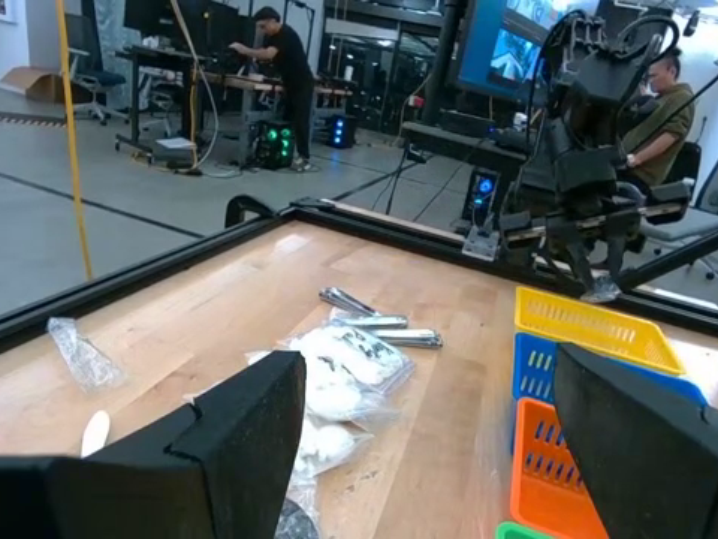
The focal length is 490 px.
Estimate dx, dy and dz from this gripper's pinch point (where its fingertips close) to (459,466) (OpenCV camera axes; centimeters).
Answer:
(5.9, 12.4, 24.0)

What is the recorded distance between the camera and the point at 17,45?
427.0 cm

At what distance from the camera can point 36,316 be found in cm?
41.3

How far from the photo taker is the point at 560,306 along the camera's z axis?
54.4cm

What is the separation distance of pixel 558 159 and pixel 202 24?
3.438m

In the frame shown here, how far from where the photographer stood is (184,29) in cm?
318.4

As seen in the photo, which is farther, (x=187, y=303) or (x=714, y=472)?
(x=187, y=303)

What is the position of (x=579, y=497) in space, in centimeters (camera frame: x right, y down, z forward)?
(15.5, 16.0, 32.9)

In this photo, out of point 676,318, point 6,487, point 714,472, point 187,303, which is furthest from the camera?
point 676,318

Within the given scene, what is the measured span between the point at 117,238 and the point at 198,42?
5.616ft

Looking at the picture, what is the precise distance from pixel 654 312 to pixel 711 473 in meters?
0.725

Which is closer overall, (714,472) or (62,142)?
(714,472)

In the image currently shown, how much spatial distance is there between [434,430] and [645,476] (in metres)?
0.327

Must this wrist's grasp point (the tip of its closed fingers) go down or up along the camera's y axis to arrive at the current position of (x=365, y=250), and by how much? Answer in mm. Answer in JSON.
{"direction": "up", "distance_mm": 50}

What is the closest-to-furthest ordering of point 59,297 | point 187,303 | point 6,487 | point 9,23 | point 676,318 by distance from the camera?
1. point 6,487
2. point 59,297
3. point 187,303
4. point 676,318
5. point 9,23

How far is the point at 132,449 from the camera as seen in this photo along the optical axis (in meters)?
0.061

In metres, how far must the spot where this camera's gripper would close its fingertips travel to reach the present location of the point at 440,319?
0.481

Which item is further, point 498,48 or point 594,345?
point 498,48

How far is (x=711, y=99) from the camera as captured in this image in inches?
135.48

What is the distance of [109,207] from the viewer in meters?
2.625

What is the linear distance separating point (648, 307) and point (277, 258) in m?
0.534

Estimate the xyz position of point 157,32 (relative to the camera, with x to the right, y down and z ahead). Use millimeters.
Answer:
(-1369, -1620, 3370)

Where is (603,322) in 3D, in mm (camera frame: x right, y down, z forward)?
(276, 60, 531)

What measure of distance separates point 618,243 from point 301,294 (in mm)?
349

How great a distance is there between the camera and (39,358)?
0.384 meters

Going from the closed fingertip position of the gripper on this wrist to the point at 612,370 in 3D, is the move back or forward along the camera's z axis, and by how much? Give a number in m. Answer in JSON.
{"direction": "back", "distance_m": 0.023}

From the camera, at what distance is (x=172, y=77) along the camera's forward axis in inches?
144.78
